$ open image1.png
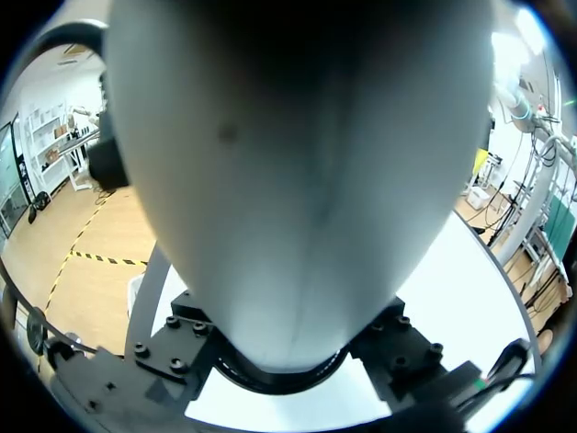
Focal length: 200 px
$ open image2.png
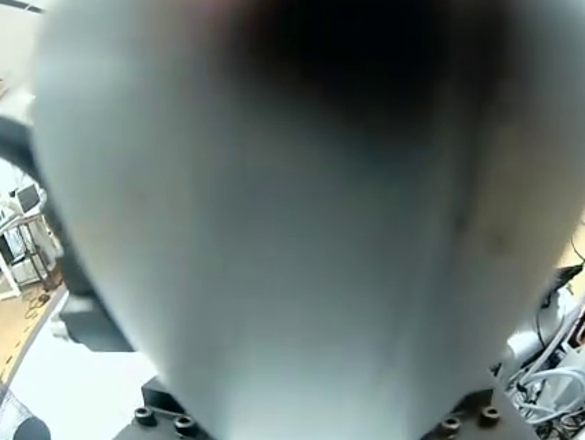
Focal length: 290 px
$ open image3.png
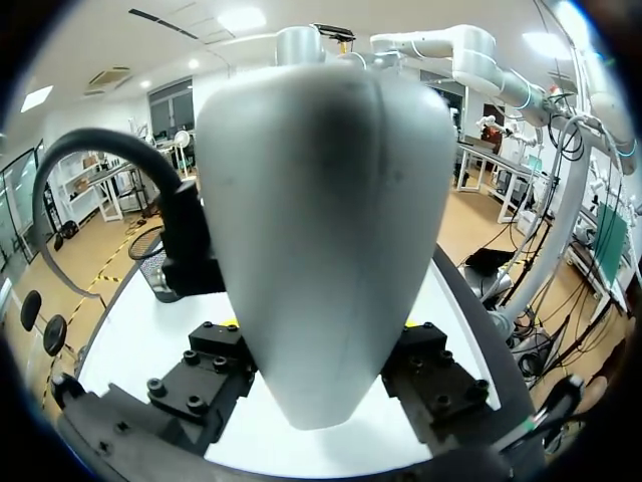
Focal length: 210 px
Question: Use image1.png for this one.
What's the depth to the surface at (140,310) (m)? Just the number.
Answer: 0.164

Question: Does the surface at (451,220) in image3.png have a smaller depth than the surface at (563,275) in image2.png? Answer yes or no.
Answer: No

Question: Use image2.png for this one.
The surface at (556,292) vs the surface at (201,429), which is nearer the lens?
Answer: surface at (201,429)

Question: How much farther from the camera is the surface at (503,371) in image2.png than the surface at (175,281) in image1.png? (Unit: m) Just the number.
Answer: 0.426

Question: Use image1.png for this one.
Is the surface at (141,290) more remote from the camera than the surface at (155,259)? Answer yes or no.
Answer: No

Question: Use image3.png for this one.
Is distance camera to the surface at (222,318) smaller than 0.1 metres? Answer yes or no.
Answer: No

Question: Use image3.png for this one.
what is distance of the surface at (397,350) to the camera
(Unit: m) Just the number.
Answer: 0.072

